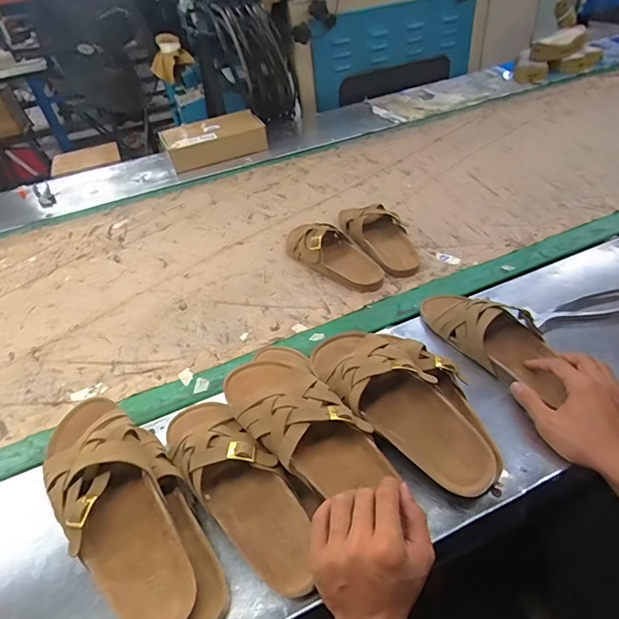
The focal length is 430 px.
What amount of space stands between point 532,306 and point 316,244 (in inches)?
15.14

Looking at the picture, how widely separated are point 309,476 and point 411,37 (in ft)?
5.609

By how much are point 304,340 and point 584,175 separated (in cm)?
82.4

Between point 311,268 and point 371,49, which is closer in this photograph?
point 311,268

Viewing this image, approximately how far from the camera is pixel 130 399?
636 millimetres

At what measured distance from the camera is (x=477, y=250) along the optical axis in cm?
83.6

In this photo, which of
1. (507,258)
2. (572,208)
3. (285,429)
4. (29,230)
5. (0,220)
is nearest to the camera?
(285,429)

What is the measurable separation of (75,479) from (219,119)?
132.5 cm

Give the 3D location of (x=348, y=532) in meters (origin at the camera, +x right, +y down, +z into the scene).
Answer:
(0.036, 0.205, 0.391)

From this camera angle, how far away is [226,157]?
130.9 centimetres

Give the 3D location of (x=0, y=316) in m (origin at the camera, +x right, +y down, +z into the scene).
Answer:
(-0.598, 0.013, 0.824)

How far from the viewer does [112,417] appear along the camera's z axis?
489mm

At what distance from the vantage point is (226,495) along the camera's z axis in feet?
1.581

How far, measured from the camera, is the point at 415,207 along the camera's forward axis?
0.965 metres

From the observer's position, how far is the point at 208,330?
73.7 cm

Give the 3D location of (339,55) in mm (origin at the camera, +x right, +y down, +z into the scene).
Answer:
(111, -948, 1589)

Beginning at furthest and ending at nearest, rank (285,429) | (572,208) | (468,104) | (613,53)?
(613,53) > (468,104) > (572,208) > (285,429)

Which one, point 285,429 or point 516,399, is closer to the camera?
point 285,429

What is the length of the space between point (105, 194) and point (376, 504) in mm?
1229

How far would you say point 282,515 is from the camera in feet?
1.516

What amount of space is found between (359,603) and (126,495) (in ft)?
0.850

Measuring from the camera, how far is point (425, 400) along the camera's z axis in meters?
0.510

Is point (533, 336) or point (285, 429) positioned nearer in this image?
point (285, 429)
